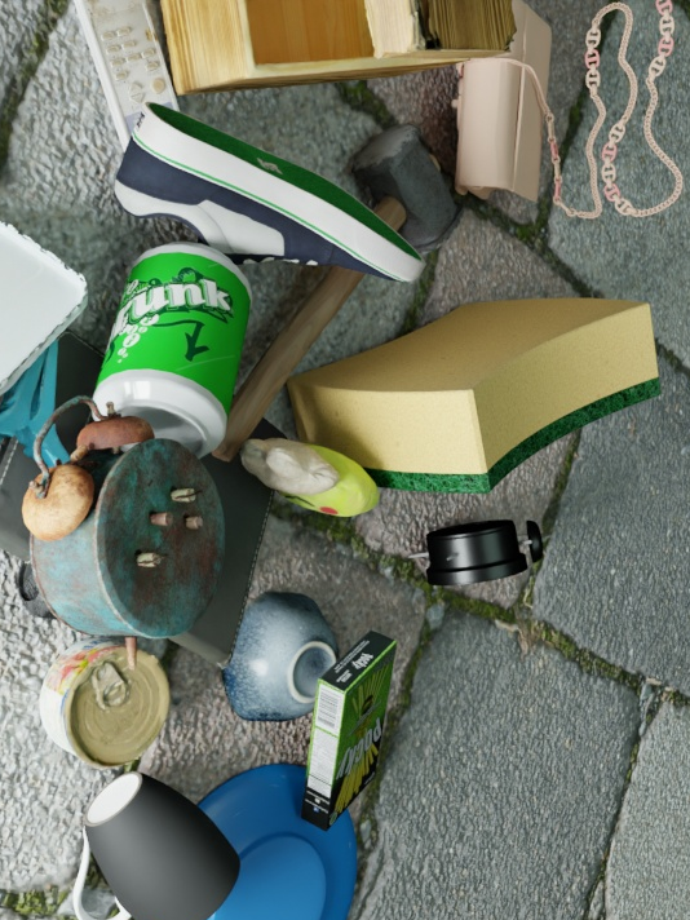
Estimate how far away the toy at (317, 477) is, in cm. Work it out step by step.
Edges: (240, 449), (379, 499)
Actual span ≈ 10.6 cm
Span in pixels = √((379 - 240)² + (499 - 449)²) = 148 px
Focal length ≈ 1190 px
Depth = focal length · actual span / span in pixels = 1190 · 10.6 / 148 = 85.2 cm
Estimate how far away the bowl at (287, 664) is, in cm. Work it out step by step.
Edges: (280, 591), (280, 721)
Actual span ≈ 10.4 cm
Span in pixels = 721 - 591 = 130 px
Depth = focal length · actual span / span in pixels = 1190 · 10.4 / 130 = 95.2 cm
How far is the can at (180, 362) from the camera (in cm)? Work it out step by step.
Edges: (212, 248), (156, 436)
Actual span ≈ 13.2 cm
Span in pixels = √((212 - 156)² + (436 - 248)²) = 196 px
Depth = focal length · actual span / span in pixels = 1190 · 13.2 / 196 = 80.1 cm
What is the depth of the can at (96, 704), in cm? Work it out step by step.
Edges: (38, 703), (170, 703)
Actual span ≈ 9.3 cm
Span in pixels = 170 - 38 = 132 px
Depth = focal length · actual span / span in pixels = 1190 · 9.3 / 132 = 83.8 cm
